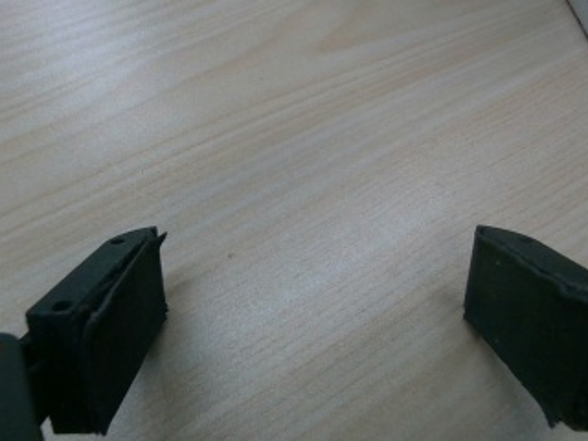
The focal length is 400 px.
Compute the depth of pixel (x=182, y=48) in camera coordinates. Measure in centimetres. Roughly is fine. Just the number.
15
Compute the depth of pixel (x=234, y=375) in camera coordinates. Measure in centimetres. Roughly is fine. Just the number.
9
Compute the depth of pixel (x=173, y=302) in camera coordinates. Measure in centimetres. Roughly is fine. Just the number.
10
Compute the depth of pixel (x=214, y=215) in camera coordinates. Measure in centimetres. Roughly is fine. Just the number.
12
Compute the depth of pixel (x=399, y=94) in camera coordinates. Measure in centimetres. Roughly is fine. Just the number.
14
